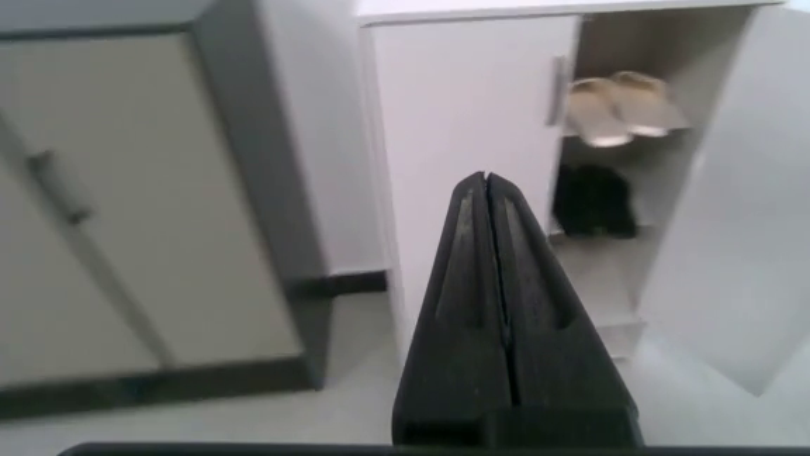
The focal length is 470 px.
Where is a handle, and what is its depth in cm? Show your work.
Location: (42, 162)
Endpoints: (36, 154), (80, 223)
Size in pixels = sqrt((80 - 36)^2 + (223 - 154)^2) = 82 px
Actual size ≈ 9.7 cm
Distance from the camera = focal length * actual size / size in pixels = 470 * 9.7 / 82 = 55.6 cm
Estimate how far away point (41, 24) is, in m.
0.455
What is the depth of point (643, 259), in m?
0.815
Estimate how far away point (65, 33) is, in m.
0.447
